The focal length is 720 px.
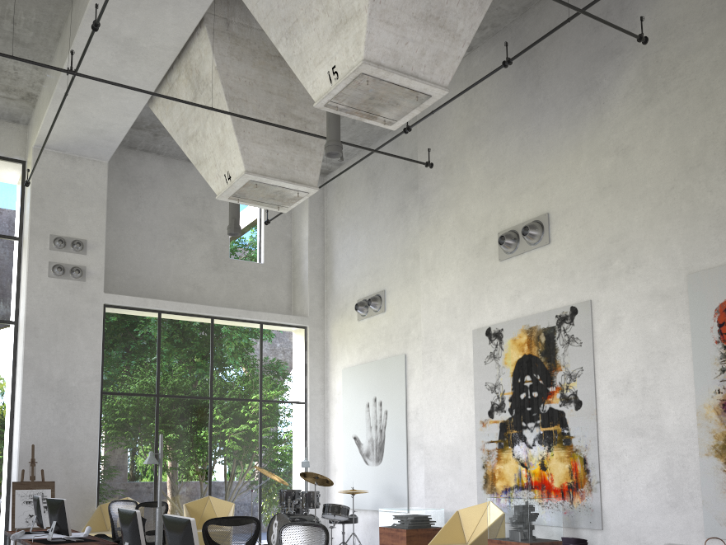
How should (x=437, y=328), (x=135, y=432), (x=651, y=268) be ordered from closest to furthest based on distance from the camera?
(x=651, y=268) → (x=437, y=328) → (x=135, y=432)

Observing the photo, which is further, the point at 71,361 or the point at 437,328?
the point at 71,361

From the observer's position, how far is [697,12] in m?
9.25

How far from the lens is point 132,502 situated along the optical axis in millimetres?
10980

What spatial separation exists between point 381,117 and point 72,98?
6107 millimetres

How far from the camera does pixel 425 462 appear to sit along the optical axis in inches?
481

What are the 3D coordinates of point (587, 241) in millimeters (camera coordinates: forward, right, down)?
(10044, 3034, -402)

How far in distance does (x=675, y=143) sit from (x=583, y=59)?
2153 mm

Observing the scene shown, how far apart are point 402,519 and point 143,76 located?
60.6 feet

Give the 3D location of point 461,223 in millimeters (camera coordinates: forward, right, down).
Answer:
(12399, 1633, -787)

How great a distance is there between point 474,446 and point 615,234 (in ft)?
12.7

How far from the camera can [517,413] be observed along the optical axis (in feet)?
34.6

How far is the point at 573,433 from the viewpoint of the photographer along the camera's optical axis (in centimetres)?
964

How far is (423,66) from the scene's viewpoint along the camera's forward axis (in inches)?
337

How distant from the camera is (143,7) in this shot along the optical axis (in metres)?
10.3

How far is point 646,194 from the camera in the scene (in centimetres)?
938

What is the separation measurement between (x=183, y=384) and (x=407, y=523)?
39.0ft

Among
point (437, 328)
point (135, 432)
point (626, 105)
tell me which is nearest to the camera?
point (626, 105)

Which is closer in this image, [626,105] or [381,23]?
[381,23]

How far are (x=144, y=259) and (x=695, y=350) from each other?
11230 millimetres

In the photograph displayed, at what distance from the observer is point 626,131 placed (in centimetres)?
983

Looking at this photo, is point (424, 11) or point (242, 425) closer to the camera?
point (424, 11)

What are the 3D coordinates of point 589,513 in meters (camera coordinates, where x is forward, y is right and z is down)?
(9.19, 2.97, 3.13)
